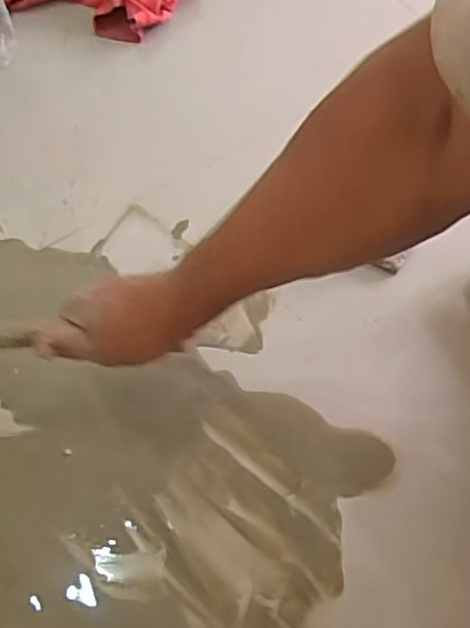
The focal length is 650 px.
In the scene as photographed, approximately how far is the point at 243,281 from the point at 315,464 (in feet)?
0.77

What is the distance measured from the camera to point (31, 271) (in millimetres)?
707

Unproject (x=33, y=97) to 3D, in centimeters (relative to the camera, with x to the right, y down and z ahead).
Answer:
(-24.8, -26.9, 84.3)

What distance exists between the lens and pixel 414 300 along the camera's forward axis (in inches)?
26.02

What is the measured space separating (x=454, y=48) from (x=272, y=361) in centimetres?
41.2

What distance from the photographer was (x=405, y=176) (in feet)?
1.15

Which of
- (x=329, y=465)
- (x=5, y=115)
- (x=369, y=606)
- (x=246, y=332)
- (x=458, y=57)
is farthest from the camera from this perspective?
(x=5, y=115)

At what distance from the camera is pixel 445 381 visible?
62.8 centimetres

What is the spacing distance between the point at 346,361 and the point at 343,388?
0.03m

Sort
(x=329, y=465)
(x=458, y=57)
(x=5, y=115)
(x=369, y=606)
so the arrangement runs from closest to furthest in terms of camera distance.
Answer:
(x=458, y=57) < (x=369, y=606) < (x=329, y=465) < (x=5, y=115)

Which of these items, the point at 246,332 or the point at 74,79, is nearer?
the point at 246,332

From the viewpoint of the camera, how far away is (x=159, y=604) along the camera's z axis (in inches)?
21.87

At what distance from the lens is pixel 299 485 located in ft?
1.95

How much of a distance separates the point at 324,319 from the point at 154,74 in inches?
16.67

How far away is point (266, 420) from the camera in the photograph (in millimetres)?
625

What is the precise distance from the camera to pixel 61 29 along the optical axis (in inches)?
34.58

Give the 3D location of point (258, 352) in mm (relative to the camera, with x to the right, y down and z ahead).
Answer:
(26, 39, 655)

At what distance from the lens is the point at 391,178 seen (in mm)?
353

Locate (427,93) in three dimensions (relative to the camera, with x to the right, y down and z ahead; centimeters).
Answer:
(9.7, -11.0, 31.9)

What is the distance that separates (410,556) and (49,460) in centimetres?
33.8

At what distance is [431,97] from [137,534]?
44.1cm

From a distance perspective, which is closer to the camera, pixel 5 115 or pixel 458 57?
pixel 458 57

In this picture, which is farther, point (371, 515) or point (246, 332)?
point (246, 332)
